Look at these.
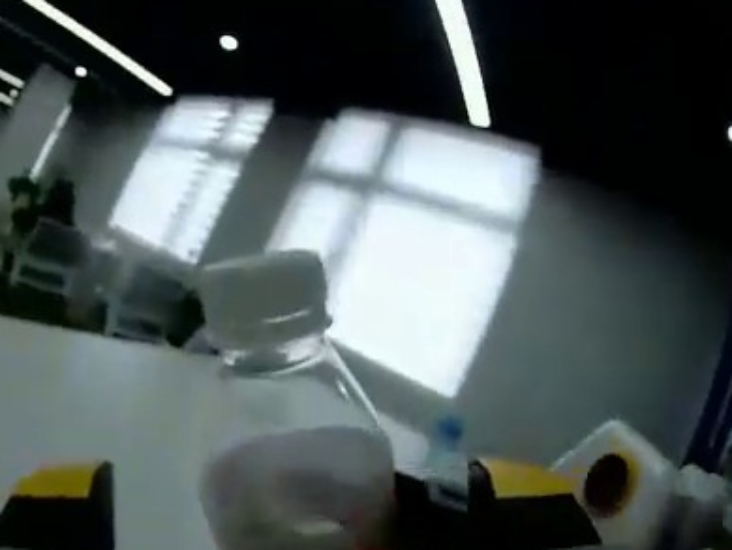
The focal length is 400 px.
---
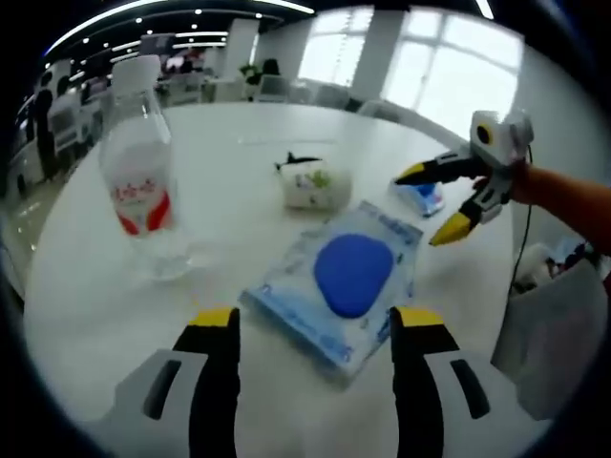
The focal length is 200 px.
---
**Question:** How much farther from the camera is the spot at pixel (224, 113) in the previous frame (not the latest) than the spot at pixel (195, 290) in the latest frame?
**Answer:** 360 cm

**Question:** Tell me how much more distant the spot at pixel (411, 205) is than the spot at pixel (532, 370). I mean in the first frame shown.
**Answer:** 58 cm

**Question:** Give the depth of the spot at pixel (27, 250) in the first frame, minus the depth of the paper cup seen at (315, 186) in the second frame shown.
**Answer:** 161 cm

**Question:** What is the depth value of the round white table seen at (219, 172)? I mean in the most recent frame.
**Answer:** 30 cm

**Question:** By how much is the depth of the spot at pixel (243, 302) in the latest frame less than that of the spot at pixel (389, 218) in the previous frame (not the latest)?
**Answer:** 266 cm

